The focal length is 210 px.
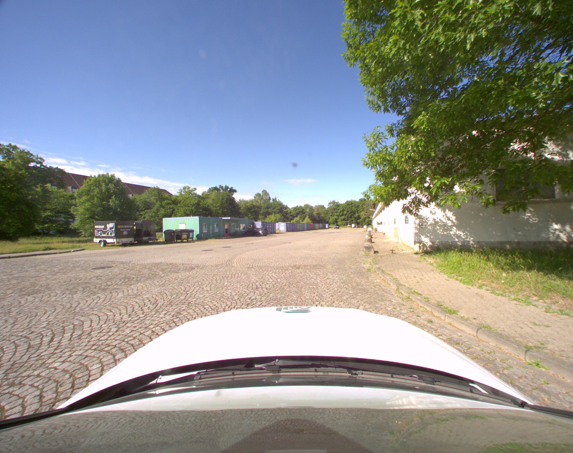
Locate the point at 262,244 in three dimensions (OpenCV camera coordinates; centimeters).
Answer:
(-251, 171, 1951)

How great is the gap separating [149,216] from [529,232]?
74.1 meters

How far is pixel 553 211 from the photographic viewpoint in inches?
317

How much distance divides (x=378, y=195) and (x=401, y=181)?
1275mm

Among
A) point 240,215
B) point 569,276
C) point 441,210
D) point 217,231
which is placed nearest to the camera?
point 569,276

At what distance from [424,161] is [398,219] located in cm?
1082

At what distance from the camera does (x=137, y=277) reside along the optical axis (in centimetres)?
703

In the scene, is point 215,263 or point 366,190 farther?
point 215,263

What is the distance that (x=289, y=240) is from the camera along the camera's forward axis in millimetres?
24399

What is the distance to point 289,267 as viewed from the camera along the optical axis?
7931 millimetres

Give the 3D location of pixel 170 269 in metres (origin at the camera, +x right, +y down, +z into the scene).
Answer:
(-4.53, 1.67, 8.11)

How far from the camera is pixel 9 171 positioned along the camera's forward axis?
25943mm

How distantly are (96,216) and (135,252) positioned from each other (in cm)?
3526

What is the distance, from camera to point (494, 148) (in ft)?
13.5

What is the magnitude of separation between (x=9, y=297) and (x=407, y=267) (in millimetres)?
10524

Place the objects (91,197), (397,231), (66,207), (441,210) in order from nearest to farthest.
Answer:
(441,210) < (397,231) < (91,197) < (66,207)

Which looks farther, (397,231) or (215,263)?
(397,231)

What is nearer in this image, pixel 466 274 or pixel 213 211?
pixel 466 274

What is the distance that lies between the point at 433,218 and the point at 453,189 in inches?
54.8

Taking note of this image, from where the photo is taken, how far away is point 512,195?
16.7ft

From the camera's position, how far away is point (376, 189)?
23.2 feet

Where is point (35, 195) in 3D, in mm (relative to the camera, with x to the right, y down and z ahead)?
(-31236, -3558, 26243)

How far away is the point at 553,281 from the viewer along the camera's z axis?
404 cm
